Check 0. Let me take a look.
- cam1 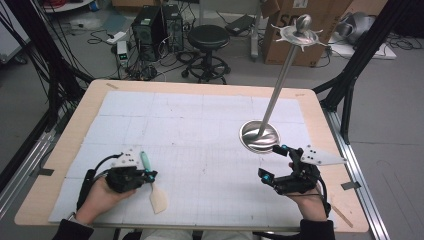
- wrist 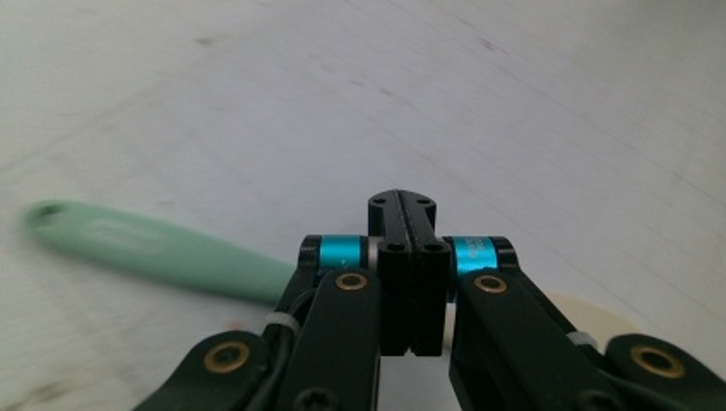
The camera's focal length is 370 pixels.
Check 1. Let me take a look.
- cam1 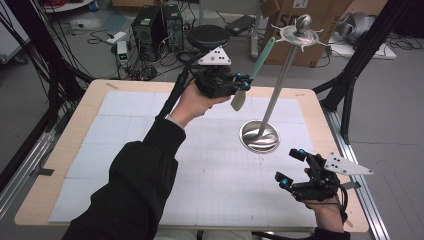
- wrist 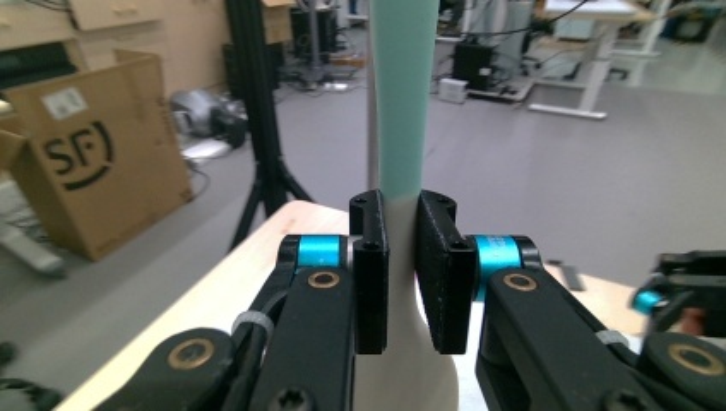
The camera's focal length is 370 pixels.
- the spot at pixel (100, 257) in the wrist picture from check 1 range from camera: 1471 mm
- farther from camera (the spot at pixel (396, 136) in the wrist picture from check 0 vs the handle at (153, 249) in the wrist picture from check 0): the spot at pixel (396, 136) in the wrist picture from check 0
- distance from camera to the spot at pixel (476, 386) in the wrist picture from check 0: 67 mm
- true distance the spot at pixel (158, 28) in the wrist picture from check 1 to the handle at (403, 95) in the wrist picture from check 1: 3024 mm
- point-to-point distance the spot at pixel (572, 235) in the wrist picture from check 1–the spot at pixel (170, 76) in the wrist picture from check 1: 2748 mm
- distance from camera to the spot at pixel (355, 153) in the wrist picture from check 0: 151 mm
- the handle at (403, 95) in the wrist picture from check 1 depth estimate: 81 mm
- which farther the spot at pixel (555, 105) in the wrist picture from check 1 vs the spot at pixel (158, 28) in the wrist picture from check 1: the spot at pixel (555, 105) in the wrist picture from check 1
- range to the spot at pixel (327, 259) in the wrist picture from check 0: 81 mm
